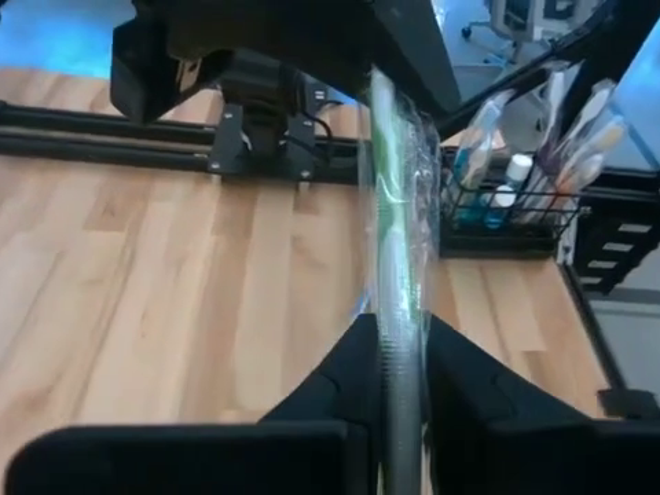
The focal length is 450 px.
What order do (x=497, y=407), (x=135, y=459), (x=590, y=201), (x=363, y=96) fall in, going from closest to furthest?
1. (x=135, y=459)
2. (x=497, y=407)
3. (x=363, y=96)
4. (x=590, y=201)

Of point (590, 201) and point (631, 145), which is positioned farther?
point (631, 145)

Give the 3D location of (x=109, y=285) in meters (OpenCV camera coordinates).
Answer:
(-0.211, 0.036, 0.439)

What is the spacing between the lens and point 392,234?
0.306 ft

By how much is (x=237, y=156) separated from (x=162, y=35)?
15.32 inches

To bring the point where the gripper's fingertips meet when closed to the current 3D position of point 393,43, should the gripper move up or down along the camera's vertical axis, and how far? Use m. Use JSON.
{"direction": "up", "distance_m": 0.072}

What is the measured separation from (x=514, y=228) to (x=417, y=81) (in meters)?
0.451

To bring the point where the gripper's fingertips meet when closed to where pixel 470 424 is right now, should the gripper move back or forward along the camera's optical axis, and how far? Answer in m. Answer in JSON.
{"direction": "back", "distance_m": 0.049}

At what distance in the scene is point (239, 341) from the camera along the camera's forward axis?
0.413 metres

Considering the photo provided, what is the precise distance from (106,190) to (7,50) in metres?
2.323

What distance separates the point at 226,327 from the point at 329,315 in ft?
0.323

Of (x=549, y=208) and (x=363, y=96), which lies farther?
(x=549, y=208)

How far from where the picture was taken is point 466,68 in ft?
8.238

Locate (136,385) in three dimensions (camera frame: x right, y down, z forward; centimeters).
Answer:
(-16.0, 11.5, 37.7)

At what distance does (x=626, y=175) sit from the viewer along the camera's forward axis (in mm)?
620

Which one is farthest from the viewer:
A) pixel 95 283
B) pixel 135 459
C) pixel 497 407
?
pixel 95 283

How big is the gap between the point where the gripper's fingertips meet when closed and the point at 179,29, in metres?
0.104

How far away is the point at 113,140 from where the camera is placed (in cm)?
56.8

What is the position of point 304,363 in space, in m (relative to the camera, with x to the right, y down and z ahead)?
(-0.023, 0.105, 0.405)

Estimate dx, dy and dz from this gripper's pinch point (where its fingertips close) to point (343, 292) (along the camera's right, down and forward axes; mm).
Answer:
(-3, 26, 354)

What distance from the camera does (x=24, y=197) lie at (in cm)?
50.3

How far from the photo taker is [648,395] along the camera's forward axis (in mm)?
408

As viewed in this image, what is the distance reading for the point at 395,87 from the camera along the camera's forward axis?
0.120m

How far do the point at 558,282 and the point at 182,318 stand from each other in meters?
0.414

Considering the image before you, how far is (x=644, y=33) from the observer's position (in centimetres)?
42.2

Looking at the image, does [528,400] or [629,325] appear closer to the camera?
[528,400]

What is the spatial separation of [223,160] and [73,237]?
180 mm
